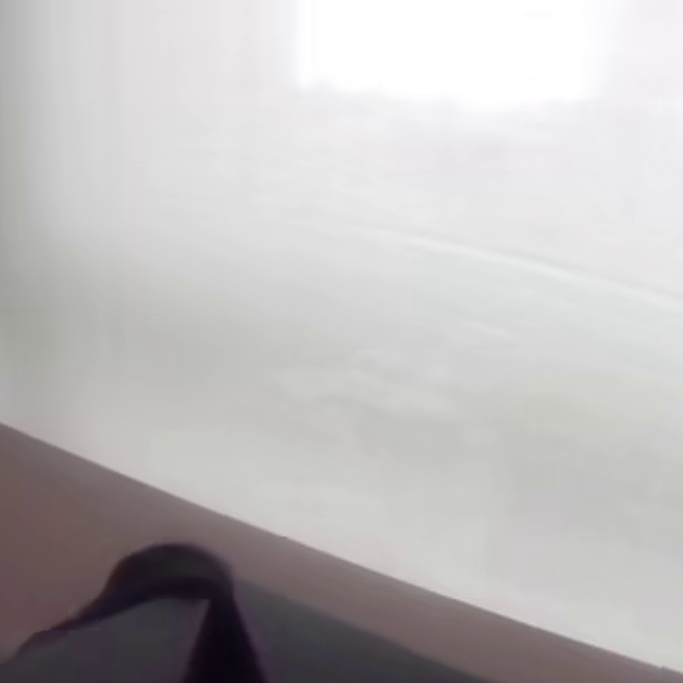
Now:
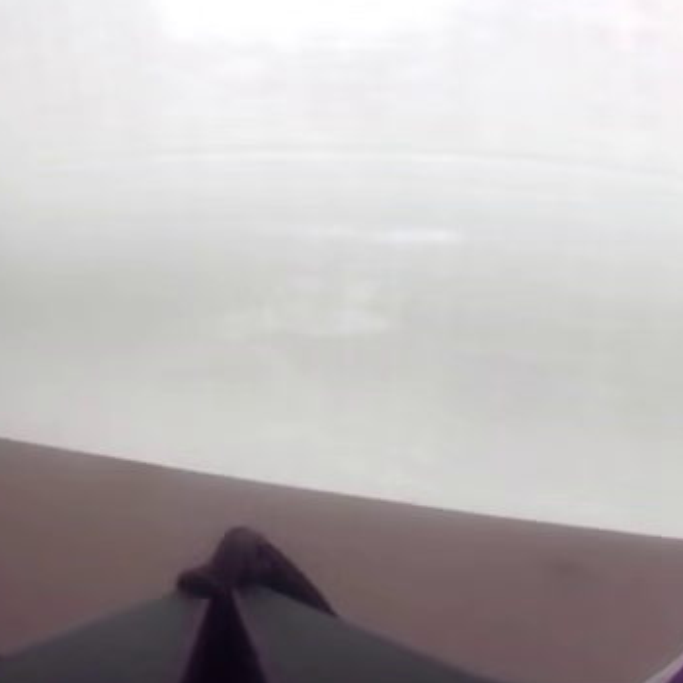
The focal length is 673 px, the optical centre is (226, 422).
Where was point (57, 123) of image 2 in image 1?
[221, 168]
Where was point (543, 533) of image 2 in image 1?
[622, 667]
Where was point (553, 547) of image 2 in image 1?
[629, 682]
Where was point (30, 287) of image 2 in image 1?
[158, 324]
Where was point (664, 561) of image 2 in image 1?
out of view
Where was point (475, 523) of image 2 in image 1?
[561, 647]
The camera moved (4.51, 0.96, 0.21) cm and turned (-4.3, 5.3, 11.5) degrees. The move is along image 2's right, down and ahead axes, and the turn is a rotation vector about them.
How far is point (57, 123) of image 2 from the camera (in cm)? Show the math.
Match in image 1: (221, 168)
Lens distortion: too large to triangulate
Depth by eye ≈ 54.0 cm
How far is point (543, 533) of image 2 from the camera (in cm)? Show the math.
Match in image 1: (622, 667)
Lens distortion: too large to triangulate
Depth by eye ≈ 39.6 cm
